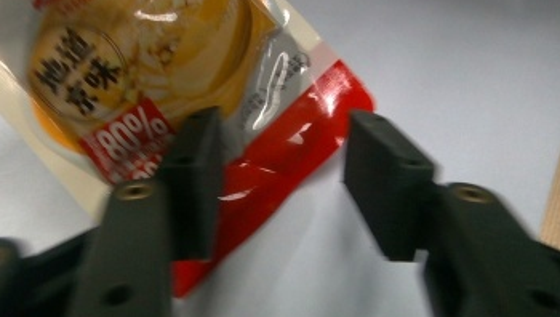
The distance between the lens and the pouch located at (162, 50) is 9.6 centimeters.
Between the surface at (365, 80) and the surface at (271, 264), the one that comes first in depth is the surface at (271, 264).
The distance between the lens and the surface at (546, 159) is 14.6 centimeters.
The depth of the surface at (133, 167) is 9.4 centimeters.
